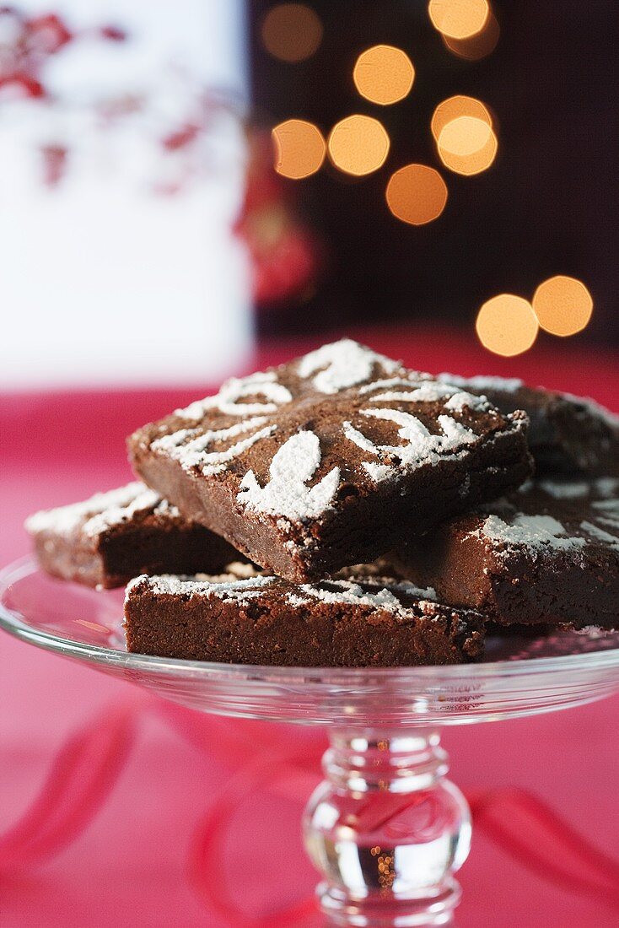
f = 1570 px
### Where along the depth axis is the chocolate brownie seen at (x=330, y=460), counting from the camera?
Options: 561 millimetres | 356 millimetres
356 millimetres

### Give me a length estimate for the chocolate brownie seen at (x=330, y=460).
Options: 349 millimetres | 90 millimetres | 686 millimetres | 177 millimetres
90 millimetres

